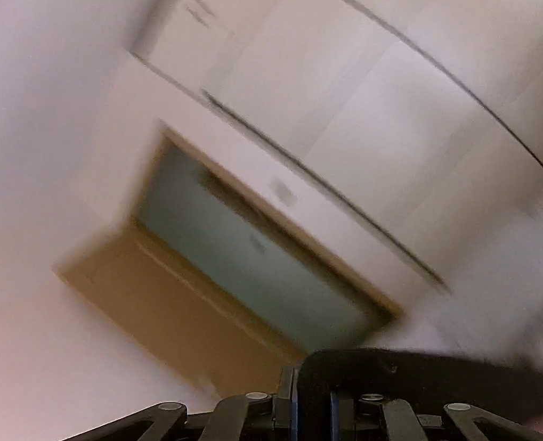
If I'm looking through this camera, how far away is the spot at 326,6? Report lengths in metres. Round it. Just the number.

1.8

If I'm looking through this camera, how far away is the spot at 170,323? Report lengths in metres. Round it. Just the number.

2.2

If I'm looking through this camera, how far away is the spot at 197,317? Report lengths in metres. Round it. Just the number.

2.3

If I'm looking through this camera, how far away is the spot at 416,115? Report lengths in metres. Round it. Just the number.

1.9

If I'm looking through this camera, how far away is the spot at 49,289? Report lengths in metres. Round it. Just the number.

2.0

